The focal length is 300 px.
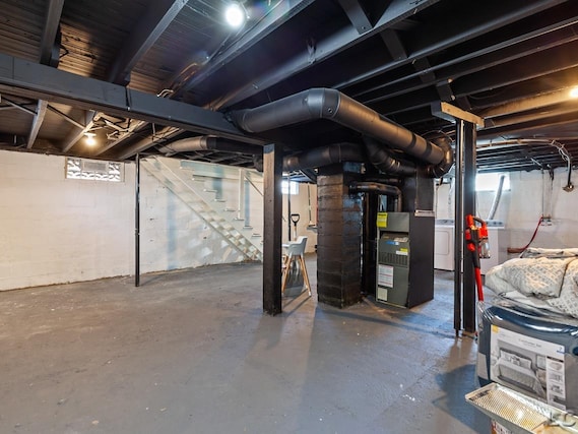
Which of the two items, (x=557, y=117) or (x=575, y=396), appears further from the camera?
(x=557, y=117)

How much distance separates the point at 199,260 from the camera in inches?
254

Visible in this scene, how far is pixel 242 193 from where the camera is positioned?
6.98 metres

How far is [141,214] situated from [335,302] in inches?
160

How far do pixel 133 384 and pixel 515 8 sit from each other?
3182mm

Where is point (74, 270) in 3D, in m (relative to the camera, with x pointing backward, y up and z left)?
(-5.03, -0.91, 3.61)

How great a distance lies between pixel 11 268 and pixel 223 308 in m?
3.53

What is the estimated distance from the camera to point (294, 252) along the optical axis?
4132mm

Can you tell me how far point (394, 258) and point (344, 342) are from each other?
149cm

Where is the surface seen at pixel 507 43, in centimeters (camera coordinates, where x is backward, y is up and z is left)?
(-176, 104, -131)

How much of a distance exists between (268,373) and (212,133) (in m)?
2.24

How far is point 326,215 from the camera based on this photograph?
387 cm

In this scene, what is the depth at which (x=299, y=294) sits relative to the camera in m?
4.32

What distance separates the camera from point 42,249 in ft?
15.6

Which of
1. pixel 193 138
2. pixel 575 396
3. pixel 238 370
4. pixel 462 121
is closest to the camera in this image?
pixel 575 396

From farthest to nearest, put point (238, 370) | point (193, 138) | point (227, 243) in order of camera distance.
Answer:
1. point (227, 243)
2. point (193, 138)
3. point (238, 370)

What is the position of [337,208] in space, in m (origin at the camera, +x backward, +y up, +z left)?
(-3.77, 0.10, -0.62)

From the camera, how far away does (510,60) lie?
6.95 ft

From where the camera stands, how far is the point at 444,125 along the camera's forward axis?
3639 millimetres

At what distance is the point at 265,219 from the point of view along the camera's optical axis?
3.50 meters

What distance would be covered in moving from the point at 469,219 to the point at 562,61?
134cm

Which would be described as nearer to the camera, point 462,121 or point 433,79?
point 433,79

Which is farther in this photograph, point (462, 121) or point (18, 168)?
point (18, 168)
